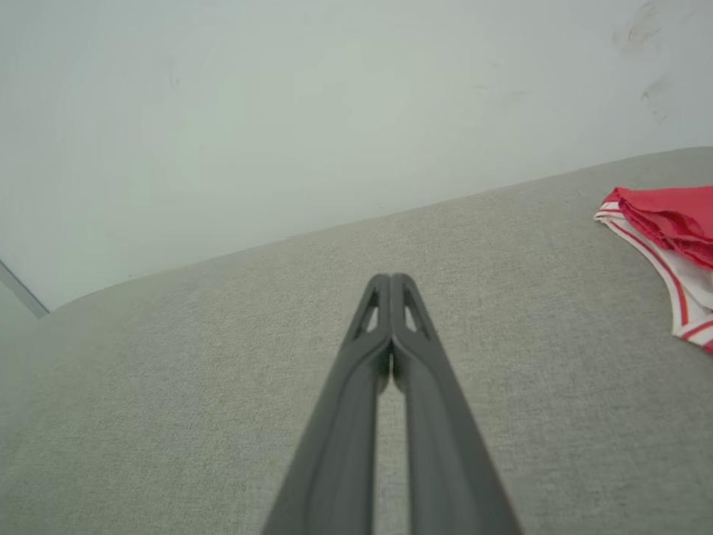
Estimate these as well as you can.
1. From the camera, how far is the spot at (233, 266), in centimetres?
Approx. 51.4 cm.
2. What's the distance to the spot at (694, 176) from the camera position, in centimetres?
Approx. 32.2 cm.
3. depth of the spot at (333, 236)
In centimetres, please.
Approx. 48.4 cm.
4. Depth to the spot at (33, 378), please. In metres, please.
Approx. 0.443 m.
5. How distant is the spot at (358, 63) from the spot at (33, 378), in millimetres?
Approx. 613 mm.
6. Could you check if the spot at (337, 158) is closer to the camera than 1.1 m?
Yes.
